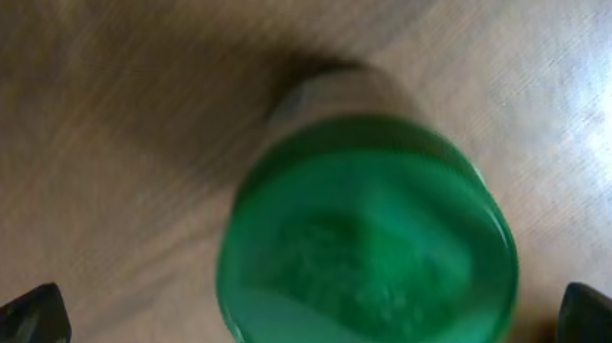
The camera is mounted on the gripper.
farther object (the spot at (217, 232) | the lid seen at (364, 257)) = The spot at (217, 232).
